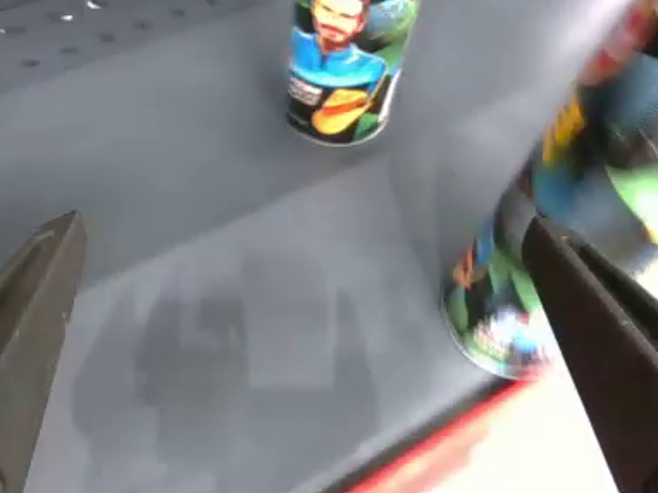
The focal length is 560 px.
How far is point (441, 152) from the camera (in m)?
0.335
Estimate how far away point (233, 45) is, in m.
0.380
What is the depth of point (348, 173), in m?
0.326
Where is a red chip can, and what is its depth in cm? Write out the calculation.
Location: (357, 9)
Edges: (293, 28), (406, 46)
Size in pixels = sqrt((406 - 293)^2 + (46 - 28)^2) = 114 px
True size ≈ 5.8 cm
Depth = focal length * true size / size in pixels = 560 * 5.8 / 114 = 28.5 cm
